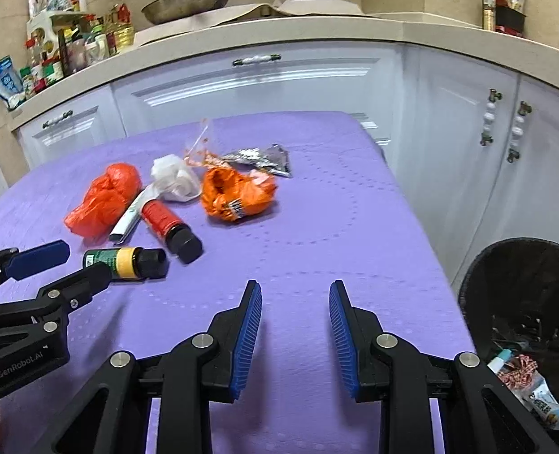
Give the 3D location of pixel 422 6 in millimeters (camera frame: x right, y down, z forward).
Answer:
(428, -681, 559)

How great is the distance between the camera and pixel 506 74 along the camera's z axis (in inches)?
12.14

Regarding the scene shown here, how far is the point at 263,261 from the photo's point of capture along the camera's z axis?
0.181 meters

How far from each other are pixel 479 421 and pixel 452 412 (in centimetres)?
1.5

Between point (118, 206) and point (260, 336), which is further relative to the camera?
point (118, 206)

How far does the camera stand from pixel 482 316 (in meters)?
0.276

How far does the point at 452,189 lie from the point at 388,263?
0.554 metres

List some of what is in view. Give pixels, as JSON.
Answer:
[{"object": "black trash bin", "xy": [542, 335]}]

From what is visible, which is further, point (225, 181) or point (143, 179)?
point (143, 179)

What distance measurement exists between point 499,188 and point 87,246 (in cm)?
65.4

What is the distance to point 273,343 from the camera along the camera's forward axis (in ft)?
0.445

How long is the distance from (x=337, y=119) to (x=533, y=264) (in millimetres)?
353

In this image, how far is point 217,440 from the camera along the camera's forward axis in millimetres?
98

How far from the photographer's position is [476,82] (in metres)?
0.393

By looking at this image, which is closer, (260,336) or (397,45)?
(260,336)

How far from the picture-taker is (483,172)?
0.455 metres

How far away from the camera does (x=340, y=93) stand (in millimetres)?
677

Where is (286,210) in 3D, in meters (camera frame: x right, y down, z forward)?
(0.005, -0.013, 0.219)
